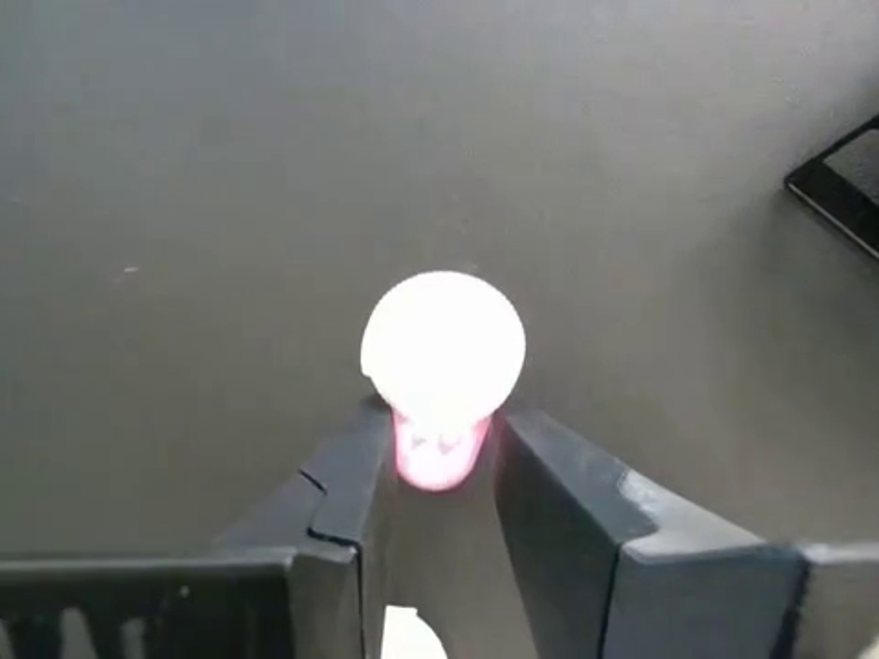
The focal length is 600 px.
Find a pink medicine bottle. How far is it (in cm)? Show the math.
Location: (440, 352)
Opposite edges: (362, 340), (498, 408)
Size in pixels = √((498 - 362)² + (408 - 340)²) = 152 px
Real size ≈ 2.4 cm
Depth = focal length × real size / size in pixels = 600 × 2.4 / 152 = 9.5 cm
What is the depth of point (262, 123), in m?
0.18
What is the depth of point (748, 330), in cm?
15.4
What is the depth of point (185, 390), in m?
0.17
